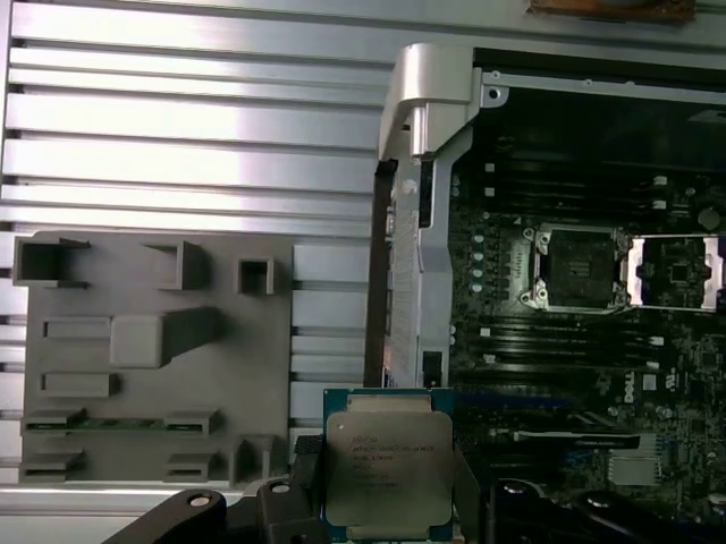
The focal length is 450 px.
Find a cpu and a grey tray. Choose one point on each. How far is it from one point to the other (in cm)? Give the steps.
Cpu: pixel (389, 468), depth ≈ 14.9 cm
Grey tray: pixel (146, 350), depth ≈ 24.2 cm
Offset across the image ≈ 12.7 cm
Depth offset = 24.2 - 14.9 = 9.3 cm
Straight-line distance = √(offset across the image² + depth offset²) = √(12.7² + 9.3²) = 15.7 cm
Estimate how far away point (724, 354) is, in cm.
39.2
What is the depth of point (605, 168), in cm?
38.6
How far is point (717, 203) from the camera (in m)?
0.394
